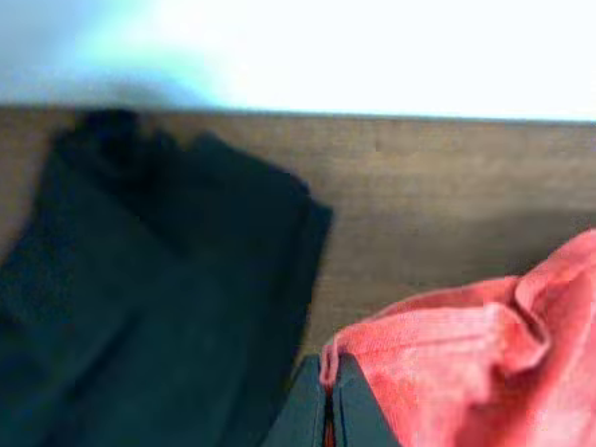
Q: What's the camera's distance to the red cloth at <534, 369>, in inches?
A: Approximately 6.6 inches.
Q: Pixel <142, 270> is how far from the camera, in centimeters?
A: Roughly 17.8 centimeters from the viewpoint.
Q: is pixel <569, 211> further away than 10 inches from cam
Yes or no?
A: No.
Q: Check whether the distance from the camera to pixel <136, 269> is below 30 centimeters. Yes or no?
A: Yes.
